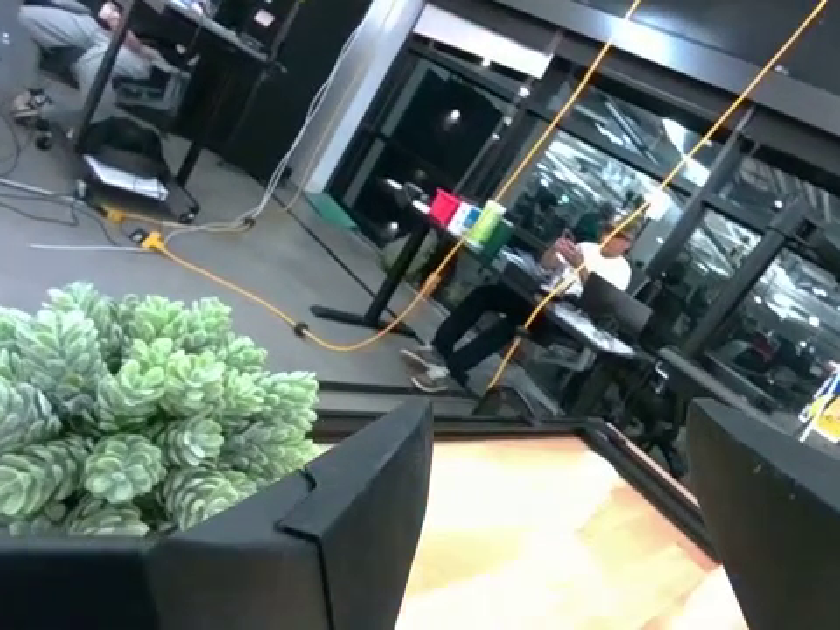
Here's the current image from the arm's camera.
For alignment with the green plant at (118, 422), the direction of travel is left.
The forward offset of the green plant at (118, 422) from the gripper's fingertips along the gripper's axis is 5.7 centimetres.
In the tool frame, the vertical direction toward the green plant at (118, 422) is down.
